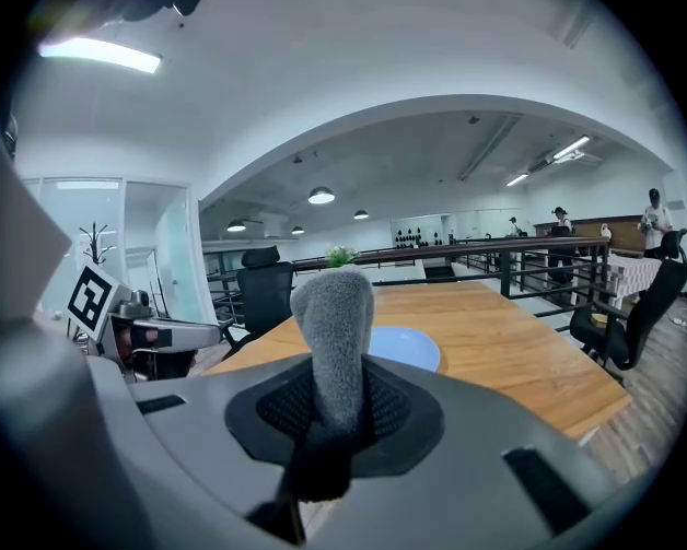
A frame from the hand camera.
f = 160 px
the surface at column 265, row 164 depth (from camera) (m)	1.55
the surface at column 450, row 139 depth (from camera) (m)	2.46
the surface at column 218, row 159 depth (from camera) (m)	1.67
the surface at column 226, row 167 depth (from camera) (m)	1.63
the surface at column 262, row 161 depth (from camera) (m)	1.49
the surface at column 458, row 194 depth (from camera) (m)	4.08
